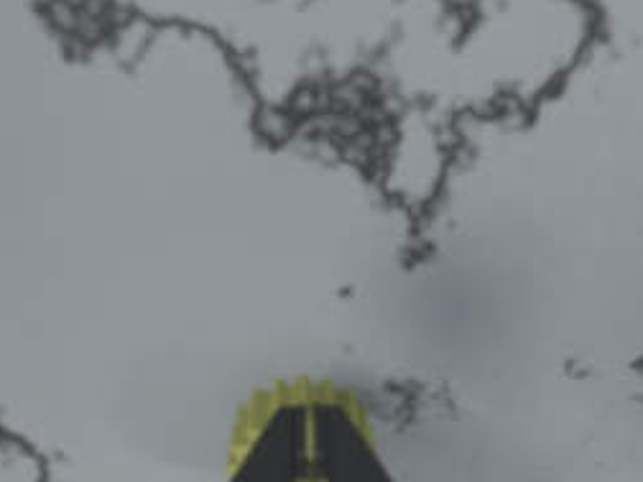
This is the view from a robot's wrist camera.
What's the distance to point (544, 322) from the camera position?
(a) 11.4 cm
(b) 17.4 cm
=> b
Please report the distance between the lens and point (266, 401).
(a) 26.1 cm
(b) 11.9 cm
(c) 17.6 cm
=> c
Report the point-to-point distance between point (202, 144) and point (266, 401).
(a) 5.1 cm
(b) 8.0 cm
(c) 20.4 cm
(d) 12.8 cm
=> b
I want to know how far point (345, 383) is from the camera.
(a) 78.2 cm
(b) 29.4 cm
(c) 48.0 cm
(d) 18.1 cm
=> d
